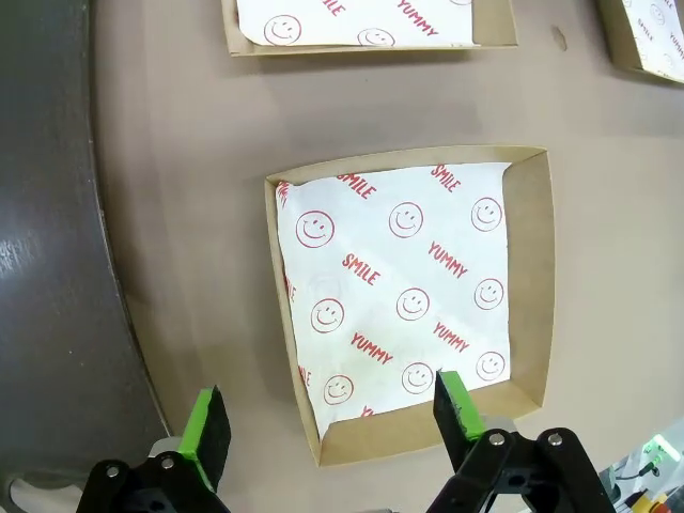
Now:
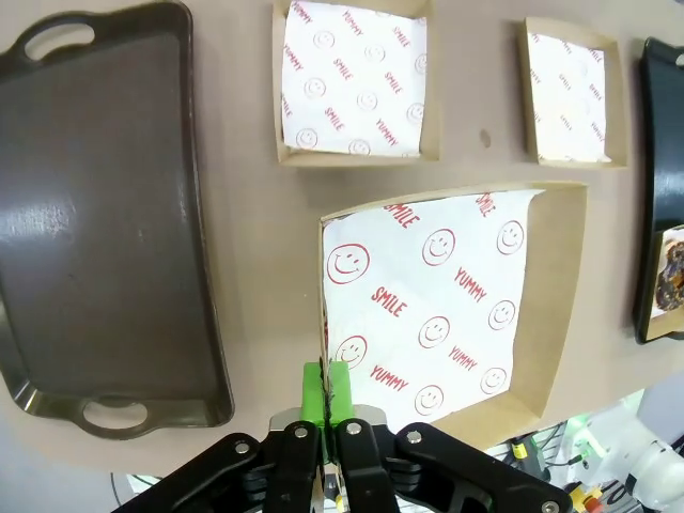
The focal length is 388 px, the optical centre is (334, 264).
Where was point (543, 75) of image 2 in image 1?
out of view
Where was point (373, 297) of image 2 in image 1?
moved
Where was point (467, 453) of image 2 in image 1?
on the gripper
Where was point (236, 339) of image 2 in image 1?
[194, 391]
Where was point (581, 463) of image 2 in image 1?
[652, 470]
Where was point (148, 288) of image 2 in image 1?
[46, 314]
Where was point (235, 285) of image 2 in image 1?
[179, 300]
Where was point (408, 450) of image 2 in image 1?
on the gripper
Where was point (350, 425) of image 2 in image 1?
on the gripper
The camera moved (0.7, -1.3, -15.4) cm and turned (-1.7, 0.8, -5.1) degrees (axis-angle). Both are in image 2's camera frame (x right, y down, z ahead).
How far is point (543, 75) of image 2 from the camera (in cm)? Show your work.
Match in image 1: out of view, so can't triangulate
Depth by eye ~ 32.0 cm
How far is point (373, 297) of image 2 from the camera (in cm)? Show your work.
Match in image 1: it moved, so can't triangulate
Depth by eye ~ 14.4 cm
